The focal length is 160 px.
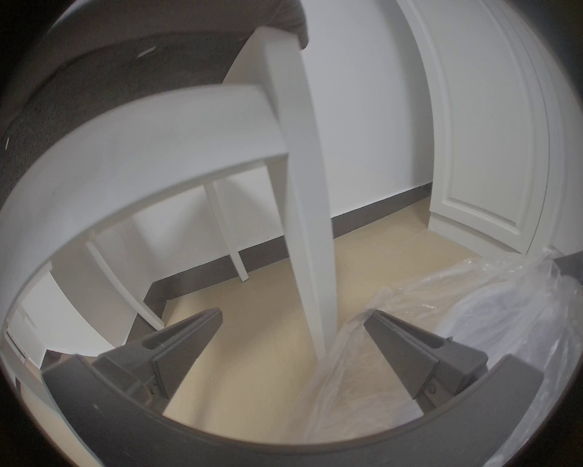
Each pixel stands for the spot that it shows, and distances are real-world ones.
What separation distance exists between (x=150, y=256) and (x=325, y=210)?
0.575 m

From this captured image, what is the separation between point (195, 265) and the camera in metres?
0.470

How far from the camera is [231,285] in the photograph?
497 millimetres

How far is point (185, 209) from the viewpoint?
1.312 ft

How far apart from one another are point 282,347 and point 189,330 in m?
0.308

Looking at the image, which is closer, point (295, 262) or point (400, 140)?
point (295, 262)

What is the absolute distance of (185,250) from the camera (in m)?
0.442

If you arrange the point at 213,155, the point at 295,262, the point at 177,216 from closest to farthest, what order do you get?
the point at 213,155 → the point at 295,262 → the point at 177,216

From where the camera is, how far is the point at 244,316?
384mm

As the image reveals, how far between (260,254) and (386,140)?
2.270 ft

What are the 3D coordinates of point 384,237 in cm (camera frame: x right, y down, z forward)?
(36.5, 1.4, 56.3)

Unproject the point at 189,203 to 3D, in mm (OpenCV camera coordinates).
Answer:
(-291, -86, 400)

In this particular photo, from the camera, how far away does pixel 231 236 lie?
0.482 m

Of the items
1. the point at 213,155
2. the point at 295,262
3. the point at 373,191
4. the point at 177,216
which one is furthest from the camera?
the point at 373,191

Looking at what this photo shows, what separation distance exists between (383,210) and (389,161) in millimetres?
224

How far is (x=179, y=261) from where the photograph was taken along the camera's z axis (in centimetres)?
44.6

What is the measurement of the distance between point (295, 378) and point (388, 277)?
0.350 m

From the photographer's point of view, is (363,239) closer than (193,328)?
No

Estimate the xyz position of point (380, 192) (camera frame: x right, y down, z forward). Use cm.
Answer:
(40.2, -18.7, 63.5)

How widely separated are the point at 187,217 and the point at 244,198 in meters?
0.178

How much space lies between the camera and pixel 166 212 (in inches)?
15.01

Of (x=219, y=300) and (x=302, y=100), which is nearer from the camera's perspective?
(x=302, y=100)

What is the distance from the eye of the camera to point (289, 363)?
0.861 ft
